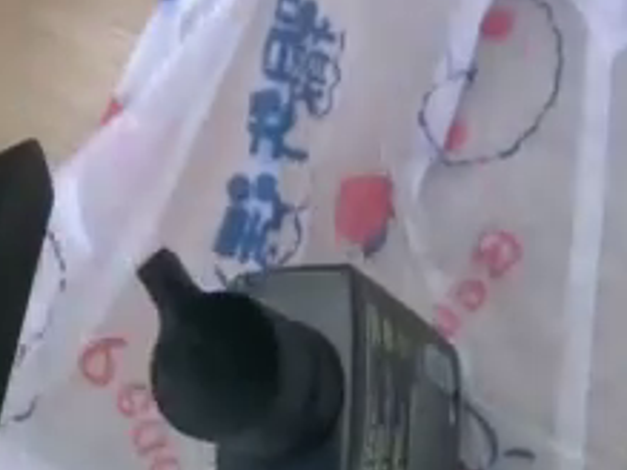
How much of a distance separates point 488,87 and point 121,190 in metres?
0.137

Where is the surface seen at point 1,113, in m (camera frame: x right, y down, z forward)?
(-0.139, -0.055, 0.418)

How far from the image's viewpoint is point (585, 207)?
30.9 cm

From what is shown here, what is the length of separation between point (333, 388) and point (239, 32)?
0.412 ft

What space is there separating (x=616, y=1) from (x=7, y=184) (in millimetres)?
269

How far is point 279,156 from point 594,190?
105 millimetres

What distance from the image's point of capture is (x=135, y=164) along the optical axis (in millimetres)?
275

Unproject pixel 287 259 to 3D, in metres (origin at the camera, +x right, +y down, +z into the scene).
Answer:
(-0.008, 0.008, 0.310)

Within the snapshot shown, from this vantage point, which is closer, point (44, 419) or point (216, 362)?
point (216, 362)

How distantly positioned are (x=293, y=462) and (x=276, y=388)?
0.103 ft

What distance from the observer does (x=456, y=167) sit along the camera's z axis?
0.326 metres

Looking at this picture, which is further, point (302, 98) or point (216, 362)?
point (302, 98)

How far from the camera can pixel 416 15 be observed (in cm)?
32.5

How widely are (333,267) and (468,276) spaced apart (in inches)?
3.90

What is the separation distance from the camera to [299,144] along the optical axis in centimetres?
30.6

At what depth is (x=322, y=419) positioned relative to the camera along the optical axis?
0.207 m

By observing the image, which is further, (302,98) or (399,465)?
(302,98)

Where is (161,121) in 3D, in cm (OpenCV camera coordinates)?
(-4.5, -3.4, 27.8)

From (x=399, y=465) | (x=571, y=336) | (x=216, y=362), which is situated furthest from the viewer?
(x=571, y=336)

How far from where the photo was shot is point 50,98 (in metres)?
0.410

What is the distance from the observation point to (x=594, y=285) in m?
0.300

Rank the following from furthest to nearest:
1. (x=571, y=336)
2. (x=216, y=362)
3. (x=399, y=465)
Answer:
(x=571, y=336)
(x=399, y=465)
(x=216, y=362)

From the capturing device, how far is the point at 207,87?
0.284 metres
